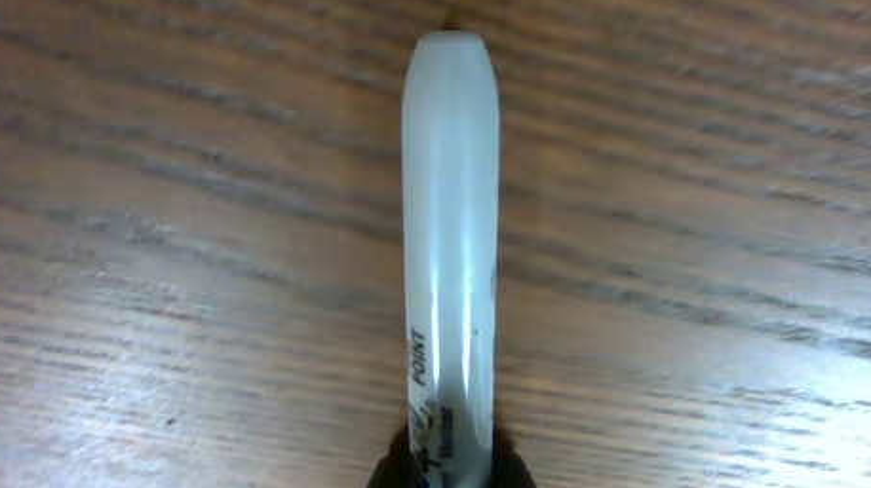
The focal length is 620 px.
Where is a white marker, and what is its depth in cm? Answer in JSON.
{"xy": [449, 101], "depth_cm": 6.7}
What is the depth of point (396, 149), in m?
0.077
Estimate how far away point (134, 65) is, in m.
0.073
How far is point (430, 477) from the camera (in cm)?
8.3
